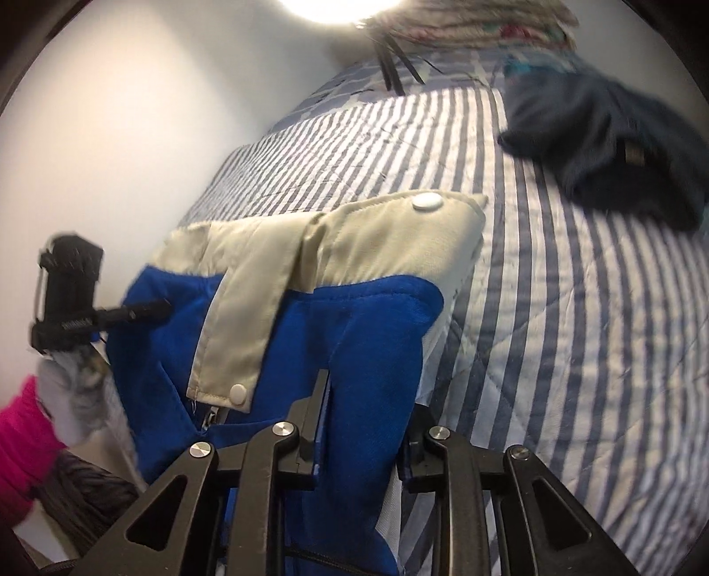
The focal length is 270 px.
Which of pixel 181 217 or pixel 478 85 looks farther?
pixel 181 217

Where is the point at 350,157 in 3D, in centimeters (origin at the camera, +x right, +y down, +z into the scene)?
(-0.7, -21.2, 35.7)

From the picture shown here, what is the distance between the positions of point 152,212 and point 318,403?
0.675m

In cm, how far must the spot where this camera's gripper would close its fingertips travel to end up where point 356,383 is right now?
3.0

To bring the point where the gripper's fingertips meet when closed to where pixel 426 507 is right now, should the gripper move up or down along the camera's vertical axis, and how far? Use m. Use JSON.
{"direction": "down", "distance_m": 0.088}

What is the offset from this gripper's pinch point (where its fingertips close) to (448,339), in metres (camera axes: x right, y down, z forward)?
(0.063, -0.011, 0.049)

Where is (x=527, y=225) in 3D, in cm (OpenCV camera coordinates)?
(14.8, -6.7, 19.1)

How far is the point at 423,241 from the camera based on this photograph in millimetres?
127

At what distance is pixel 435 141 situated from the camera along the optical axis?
0.302 meters

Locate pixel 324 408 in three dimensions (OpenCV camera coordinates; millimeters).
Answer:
(-11, 38, 91)

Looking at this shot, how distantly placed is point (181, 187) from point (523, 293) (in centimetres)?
73.6

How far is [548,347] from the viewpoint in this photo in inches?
5.70

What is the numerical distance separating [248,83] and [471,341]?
0.912 meters

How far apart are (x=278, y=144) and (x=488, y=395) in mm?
636

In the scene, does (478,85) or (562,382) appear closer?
(562,382)

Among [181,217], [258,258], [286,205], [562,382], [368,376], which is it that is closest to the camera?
[368,376]

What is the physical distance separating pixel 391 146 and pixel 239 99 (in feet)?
1.985

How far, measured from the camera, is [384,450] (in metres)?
0.082

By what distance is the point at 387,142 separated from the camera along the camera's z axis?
13.56 inches

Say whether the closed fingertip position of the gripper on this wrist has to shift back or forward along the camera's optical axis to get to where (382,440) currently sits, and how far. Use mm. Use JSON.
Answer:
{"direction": "back", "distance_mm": 46}

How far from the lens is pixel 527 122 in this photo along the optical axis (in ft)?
0.659

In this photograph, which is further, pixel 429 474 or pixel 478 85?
pixel 478 85

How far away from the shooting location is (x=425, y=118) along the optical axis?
0.346 meters

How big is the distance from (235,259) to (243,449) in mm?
157

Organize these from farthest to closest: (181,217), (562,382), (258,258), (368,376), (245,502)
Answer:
(181,217) → (258,258) → (562,382) → (368,376) → (245,502)

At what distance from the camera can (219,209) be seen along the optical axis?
49.0 cm

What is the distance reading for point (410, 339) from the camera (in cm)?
10.2
